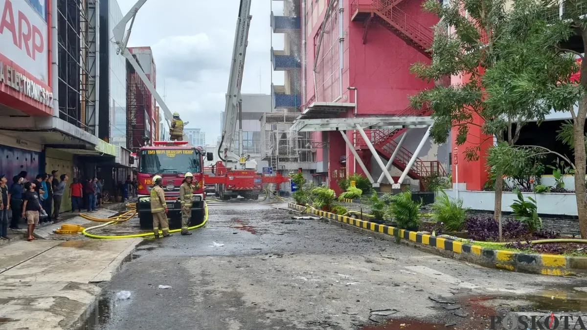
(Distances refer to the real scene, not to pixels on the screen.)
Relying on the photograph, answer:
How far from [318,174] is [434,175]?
20.1 m

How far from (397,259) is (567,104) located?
381 centimetres

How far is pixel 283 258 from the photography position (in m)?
8.69

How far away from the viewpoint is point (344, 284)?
6531 mm

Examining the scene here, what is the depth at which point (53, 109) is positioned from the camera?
1228 centimetres

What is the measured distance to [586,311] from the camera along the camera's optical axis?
202 inches

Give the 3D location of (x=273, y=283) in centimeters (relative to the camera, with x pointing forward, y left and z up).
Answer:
(663, 27, -163)

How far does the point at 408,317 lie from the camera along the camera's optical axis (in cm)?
503

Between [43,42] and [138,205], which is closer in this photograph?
[43,42]

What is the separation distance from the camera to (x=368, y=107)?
3341 centimetres

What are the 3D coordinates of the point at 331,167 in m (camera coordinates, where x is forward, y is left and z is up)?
(38.62, -3.05, -0.24)

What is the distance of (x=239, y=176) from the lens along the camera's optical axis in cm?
3108

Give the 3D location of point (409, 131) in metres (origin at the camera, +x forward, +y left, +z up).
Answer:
(28.97, -7.01, 2.04)

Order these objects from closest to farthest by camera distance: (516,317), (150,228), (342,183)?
(516,317), (150,228), (342,183)

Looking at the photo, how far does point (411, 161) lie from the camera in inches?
1066

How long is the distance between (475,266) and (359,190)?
1119cm

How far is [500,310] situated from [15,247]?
9617mm

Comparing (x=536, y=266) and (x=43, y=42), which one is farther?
(x=43, y=42)

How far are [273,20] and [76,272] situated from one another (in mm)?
56487

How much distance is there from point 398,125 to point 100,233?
54.7 feet

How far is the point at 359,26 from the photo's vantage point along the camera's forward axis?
108ft

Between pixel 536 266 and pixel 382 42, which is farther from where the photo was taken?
pixel 382 42

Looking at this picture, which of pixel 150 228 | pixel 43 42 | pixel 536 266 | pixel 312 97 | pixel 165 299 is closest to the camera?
pixel 165 299
